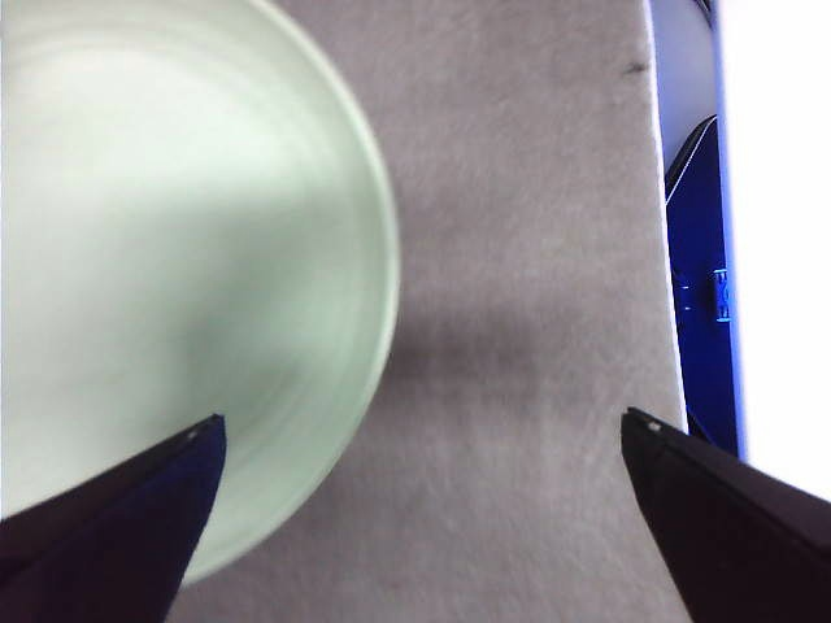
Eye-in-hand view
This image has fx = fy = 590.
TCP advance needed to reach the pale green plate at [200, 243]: 91 millimeters.
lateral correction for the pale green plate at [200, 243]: Left.
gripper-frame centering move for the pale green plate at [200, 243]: 80 millimeters left, then 21 millimeters up.
